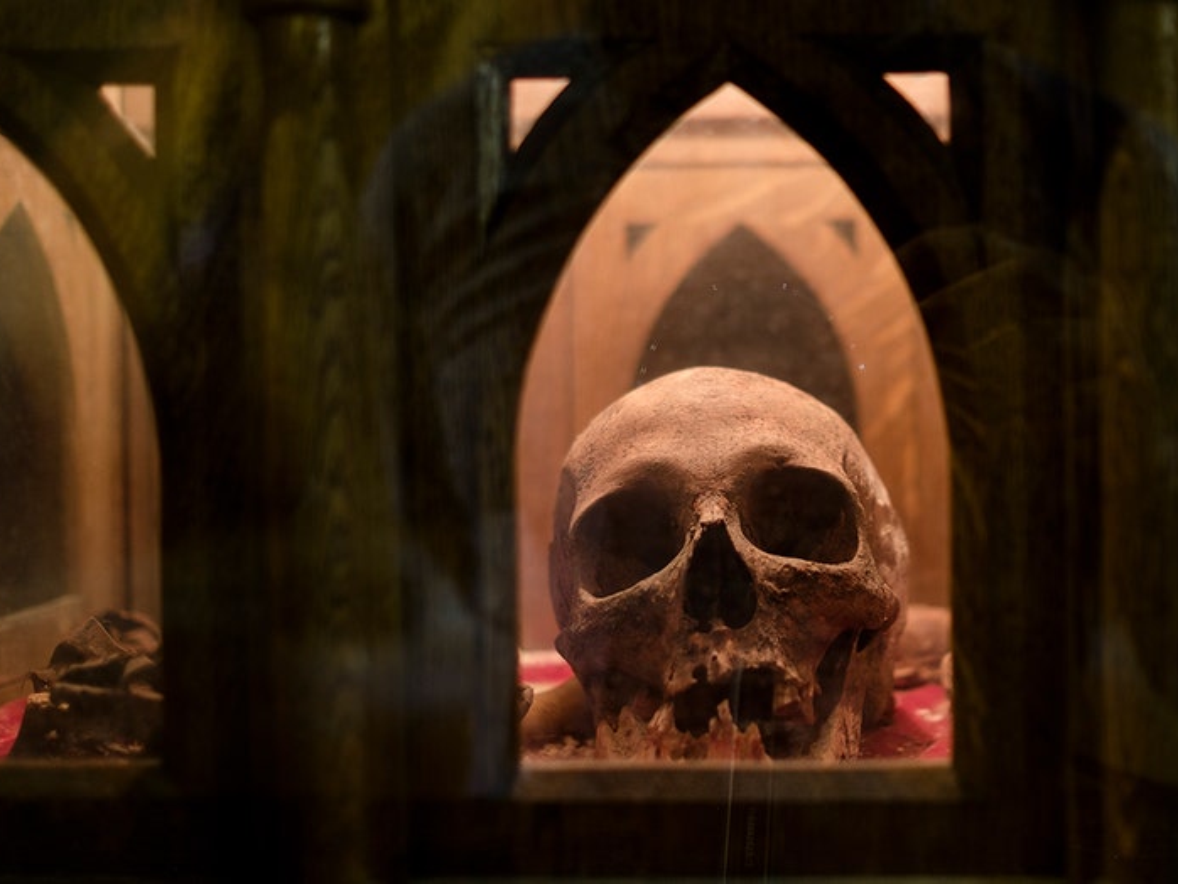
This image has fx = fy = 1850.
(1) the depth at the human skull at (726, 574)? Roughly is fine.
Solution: 73 cm.
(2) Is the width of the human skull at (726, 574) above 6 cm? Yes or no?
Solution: Yes.
